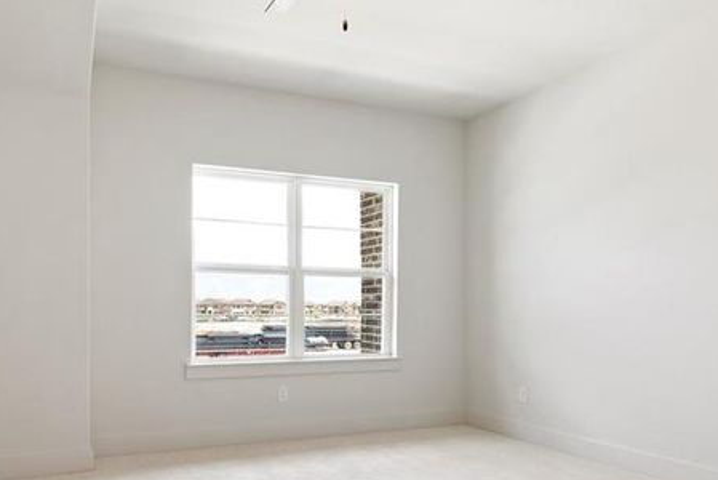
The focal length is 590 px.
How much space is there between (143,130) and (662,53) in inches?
136

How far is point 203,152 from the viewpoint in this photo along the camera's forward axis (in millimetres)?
4408

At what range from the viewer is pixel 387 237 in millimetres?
5312

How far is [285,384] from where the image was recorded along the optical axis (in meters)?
4.54

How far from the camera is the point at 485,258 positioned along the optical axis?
5377mm

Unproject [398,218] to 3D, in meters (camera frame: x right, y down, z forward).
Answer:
(0.30, -0.16, 5.28)

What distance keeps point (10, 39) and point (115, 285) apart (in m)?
1.66

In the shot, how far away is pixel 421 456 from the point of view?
4098mm

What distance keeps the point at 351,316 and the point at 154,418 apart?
190 cm

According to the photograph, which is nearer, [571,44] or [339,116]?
[571,44]

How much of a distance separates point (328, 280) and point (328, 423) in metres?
1.18

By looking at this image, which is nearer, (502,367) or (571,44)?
(571,44)

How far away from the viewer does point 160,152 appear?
4.23m

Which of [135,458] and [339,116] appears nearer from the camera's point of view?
[135,458]

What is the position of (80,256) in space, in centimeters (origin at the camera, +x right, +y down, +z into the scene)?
(-179, 11, 356)

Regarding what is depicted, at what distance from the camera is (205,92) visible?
446 centimetres

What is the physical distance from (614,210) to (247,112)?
108 inches

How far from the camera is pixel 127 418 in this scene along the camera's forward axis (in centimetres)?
388

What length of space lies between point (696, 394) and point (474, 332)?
1.92 meters

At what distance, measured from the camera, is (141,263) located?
4.09 metres

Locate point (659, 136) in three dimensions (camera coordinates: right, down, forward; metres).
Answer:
(1.85, -0.62, 4.11)
